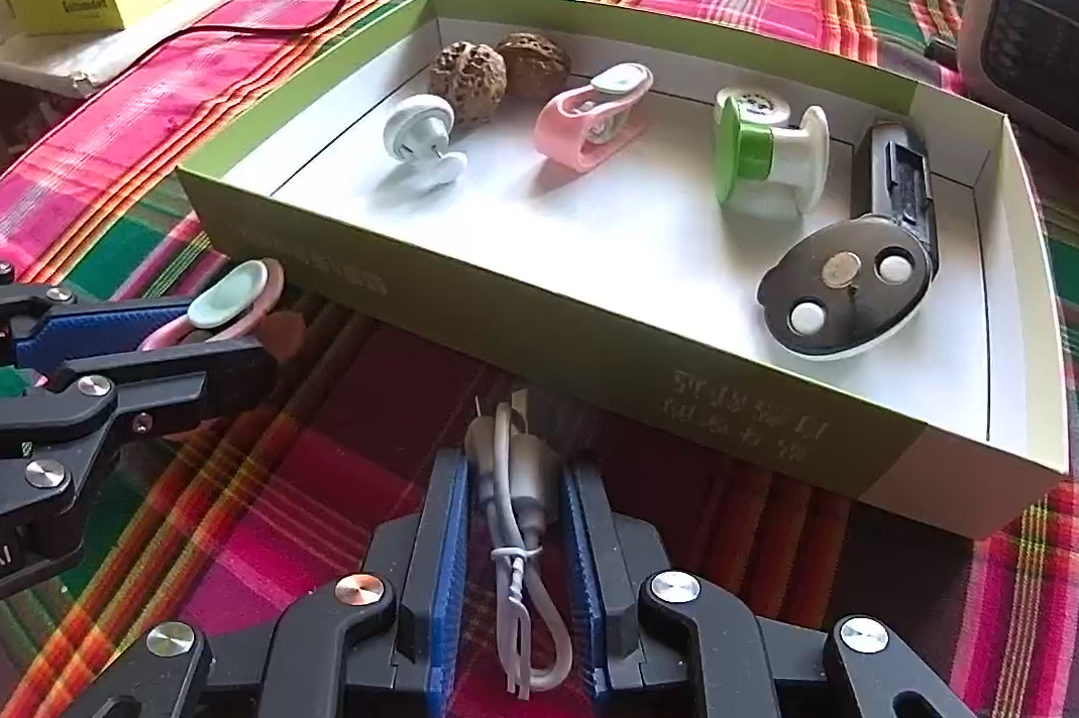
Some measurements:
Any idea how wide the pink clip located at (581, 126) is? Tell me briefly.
My estimate is 0.025 meters.

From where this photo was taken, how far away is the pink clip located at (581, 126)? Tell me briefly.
0.185 meters, roughly.

